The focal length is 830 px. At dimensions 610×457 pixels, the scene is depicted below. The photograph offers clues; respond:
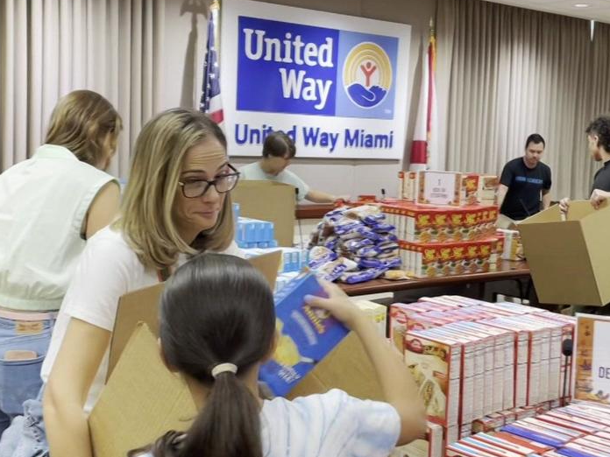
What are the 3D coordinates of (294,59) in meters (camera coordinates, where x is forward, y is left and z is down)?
(6.82, 0.08, -1.38)

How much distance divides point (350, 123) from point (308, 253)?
360 centimetres

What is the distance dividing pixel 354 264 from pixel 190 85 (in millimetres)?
3058

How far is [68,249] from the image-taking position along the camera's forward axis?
84.0 inches

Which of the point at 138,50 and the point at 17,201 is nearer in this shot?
the point at 17,201

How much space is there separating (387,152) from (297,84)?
4.11 ft

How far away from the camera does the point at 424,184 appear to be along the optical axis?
4289 millimetres

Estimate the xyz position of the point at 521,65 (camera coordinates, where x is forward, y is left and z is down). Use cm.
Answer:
(842, -222, -168)

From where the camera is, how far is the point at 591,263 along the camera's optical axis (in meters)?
3.46

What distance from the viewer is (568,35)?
8843 mm

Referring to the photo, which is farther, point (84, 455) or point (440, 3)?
point (440, 3)

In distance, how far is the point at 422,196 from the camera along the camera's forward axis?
14.2 ft

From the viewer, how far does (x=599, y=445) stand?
62.8 inches

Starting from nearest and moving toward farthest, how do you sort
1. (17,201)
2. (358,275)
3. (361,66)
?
(17,201)
(358,275)
(361,66)

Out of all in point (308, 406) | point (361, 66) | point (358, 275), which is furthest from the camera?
point (361, 66)

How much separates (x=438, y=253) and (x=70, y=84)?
2969 mm

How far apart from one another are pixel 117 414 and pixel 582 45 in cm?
866

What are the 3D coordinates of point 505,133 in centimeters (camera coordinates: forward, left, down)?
(839, -205, -97)

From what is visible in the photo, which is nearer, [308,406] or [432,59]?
[308,406]

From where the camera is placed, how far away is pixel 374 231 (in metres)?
4.03

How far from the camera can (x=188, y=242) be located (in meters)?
1.71

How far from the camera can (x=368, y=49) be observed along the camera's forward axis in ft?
24.0

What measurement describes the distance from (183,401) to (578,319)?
104cm
